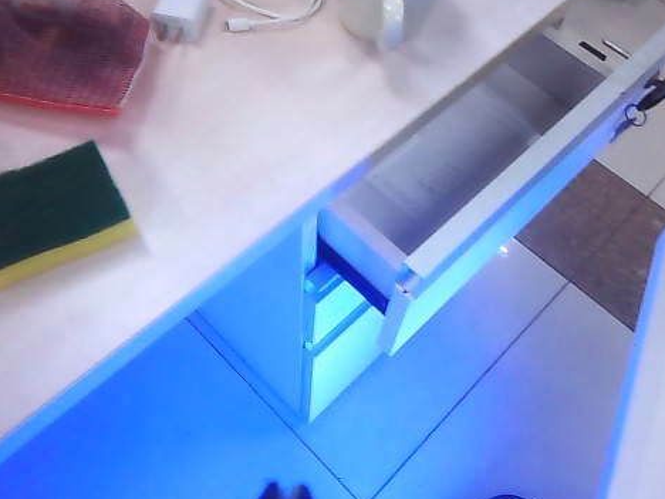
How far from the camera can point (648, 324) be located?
45.3cm

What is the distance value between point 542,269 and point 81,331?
1149 millimetres

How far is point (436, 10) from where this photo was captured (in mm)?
577

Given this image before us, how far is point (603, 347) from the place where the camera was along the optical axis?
4.285 ft

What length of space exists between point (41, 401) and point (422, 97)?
1.160 ft

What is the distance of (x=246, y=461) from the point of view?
1.15m

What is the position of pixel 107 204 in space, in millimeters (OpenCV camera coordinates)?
(-146, -30, 424)

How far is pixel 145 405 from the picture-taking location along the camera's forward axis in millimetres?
1188

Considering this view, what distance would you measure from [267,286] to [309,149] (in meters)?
0.30

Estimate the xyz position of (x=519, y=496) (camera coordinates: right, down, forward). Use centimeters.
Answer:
(32.9, 43.5, 114.0)

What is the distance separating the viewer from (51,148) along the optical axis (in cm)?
47.9

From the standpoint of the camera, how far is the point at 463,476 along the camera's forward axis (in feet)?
3.82

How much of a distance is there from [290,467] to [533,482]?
0.44 meters

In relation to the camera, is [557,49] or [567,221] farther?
[567,221]

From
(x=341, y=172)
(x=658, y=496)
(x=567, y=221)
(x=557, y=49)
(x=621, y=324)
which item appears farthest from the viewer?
(x=567, y=221)

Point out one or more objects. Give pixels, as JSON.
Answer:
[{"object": "drawer", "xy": [509, 164]}]

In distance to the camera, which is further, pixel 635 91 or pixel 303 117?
pixel 635 91

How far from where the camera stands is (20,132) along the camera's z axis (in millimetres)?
484
